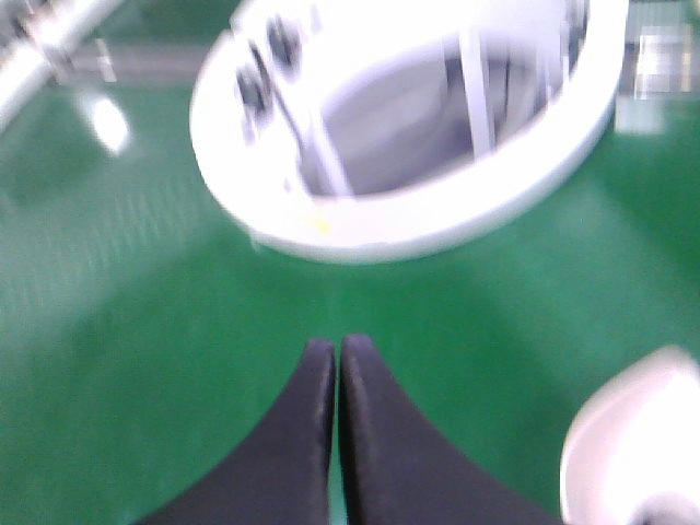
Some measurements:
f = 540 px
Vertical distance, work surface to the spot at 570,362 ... 0.0 centimeters
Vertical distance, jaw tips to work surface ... 35.3 centimeters
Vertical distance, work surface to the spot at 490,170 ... 3.8 centimeters
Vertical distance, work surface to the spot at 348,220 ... 3.7 centimeters
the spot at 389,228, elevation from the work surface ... 3.6 centimeters
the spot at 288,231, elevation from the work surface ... 3.6 centimeters
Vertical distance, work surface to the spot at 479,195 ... 3.6 centimeters
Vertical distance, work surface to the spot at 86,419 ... 0.0 centimeters
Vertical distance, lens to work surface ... 46.2 centimeters
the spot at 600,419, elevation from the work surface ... 3.3 centimeters
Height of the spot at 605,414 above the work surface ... 3.2 centimeters
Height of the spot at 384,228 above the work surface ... 3.6 centimeters
